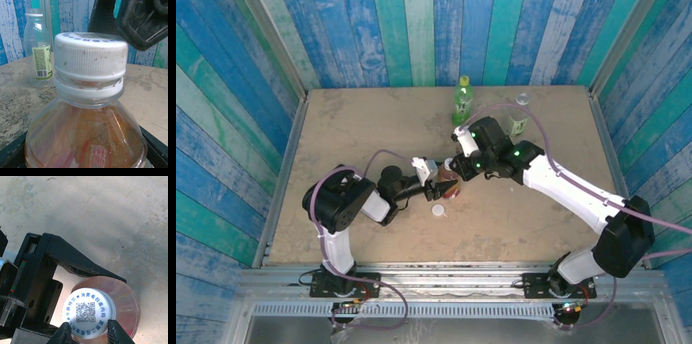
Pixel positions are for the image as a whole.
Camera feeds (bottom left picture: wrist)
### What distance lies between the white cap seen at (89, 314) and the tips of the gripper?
9 millimetres

